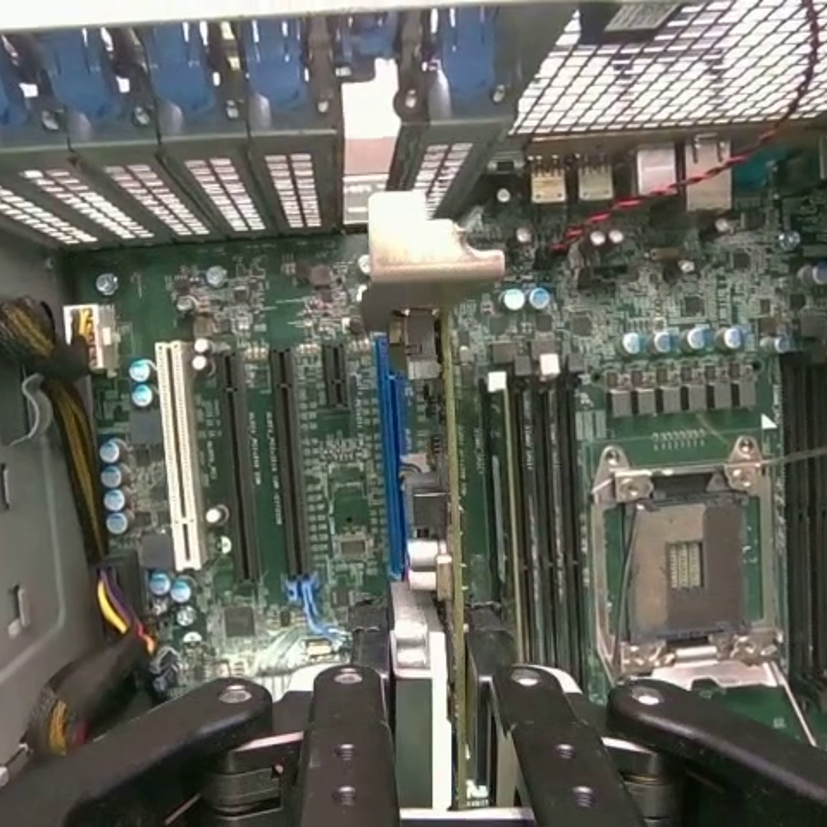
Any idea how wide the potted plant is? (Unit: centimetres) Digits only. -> Not visible.
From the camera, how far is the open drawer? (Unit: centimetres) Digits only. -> Not in frame.
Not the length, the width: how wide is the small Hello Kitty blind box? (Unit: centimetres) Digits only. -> Can't see any small Hello Kitty blind box.
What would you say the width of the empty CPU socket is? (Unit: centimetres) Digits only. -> 4.6
